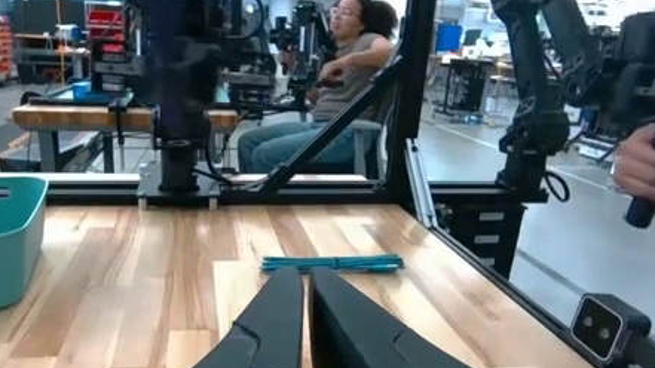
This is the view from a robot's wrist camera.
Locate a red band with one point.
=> The camera can't see the red band from here.
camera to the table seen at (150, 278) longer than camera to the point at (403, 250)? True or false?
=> False
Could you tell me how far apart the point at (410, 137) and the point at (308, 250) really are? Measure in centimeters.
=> 27.9 centimeters
